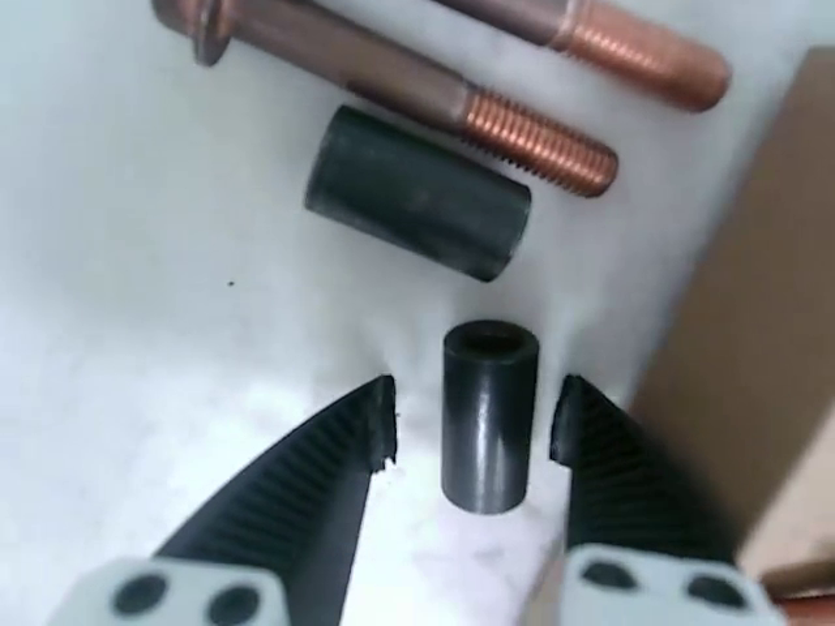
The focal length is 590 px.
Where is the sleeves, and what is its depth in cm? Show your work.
Position in the image: (419, 194)
Edge pixels: (318, 153), (521, 240)
Apparent size = sqrt((521 - 318)^2 + (240 - 153)^2) = 221 px
Real size: about 4.3 cm
Depth = focal length * real size / apparent size = 590 * 4.3 / 221 = 11.5 cm
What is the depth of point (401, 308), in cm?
13.8
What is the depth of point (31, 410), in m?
0.14
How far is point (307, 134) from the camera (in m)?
0.12
